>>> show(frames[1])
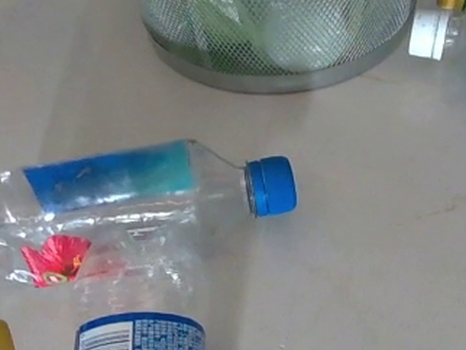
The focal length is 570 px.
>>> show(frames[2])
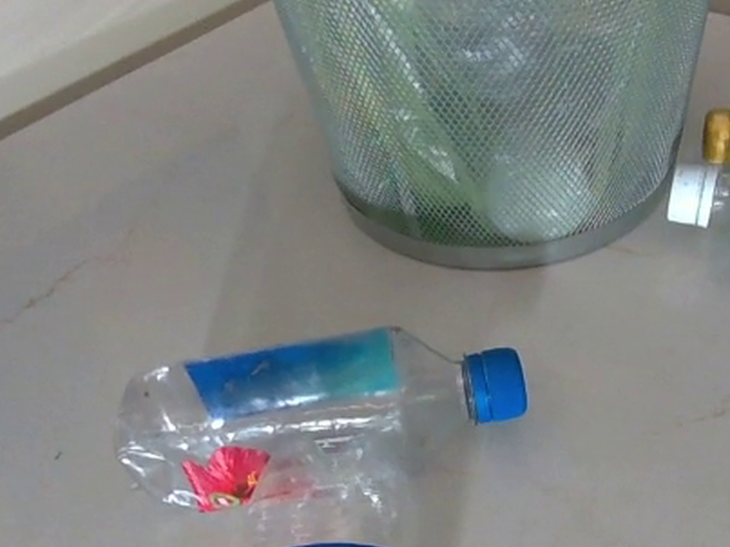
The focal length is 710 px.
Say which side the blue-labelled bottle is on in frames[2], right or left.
Left

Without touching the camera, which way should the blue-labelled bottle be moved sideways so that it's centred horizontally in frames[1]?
Right

